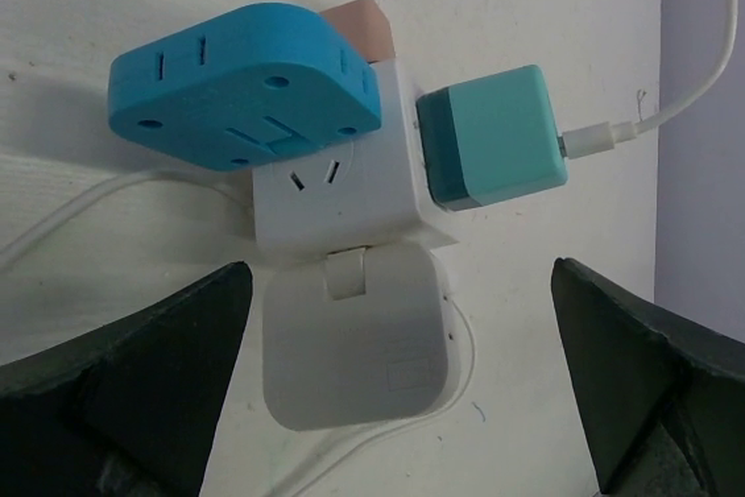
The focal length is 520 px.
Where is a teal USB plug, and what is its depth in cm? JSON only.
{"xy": [488, 128], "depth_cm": 17.0}
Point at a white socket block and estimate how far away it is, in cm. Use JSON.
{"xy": [359, 193], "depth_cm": 16.4}
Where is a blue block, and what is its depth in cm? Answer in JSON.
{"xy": [259, 85], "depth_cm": 12.3}
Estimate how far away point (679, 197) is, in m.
0.75
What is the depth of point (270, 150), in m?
0.16
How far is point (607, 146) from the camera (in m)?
0.17
